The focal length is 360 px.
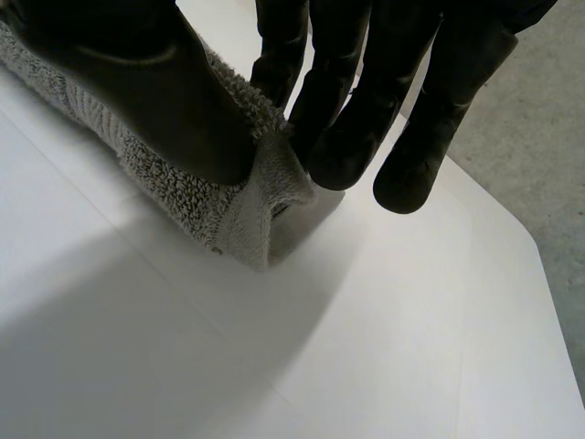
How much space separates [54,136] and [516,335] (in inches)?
13.63

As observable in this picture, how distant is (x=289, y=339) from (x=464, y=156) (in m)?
0.53

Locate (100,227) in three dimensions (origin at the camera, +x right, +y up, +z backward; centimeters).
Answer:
(-7.6, -0.4, -14.4)

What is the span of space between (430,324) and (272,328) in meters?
0.12

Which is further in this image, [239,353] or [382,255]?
[382,255]

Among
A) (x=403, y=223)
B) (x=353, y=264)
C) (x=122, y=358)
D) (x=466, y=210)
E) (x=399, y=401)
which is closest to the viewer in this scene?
(x=122, y=358)

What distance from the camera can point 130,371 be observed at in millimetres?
117

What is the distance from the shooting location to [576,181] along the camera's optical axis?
0.52 metres

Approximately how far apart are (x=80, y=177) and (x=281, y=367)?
0.12 metres

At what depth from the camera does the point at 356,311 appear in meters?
0.20

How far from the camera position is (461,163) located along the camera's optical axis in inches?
23.02

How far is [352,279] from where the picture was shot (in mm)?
213

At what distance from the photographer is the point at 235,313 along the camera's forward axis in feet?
0.50

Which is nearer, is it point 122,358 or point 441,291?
point 122,358

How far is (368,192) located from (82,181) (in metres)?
0.21

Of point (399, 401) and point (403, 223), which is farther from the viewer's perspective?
point (403, 223)

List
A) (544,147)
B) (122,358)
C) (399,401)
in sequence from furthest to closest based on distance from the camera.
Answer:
(544,147), (399,401), (122,358)

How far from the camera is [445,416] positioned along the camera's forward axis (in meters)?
0.19

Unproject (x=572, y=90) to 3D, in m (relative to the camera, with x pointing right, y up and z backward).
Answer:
(0.388, 0.173, -0.488)

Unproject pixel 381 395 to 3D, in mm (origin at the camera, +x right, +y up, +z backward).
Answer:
(44, -85, -170)

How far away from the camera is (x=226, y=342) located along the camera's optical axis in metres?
0.14

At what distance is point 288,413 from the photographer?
0.14 metres

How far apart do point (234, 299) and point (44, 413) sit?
0.07 meters
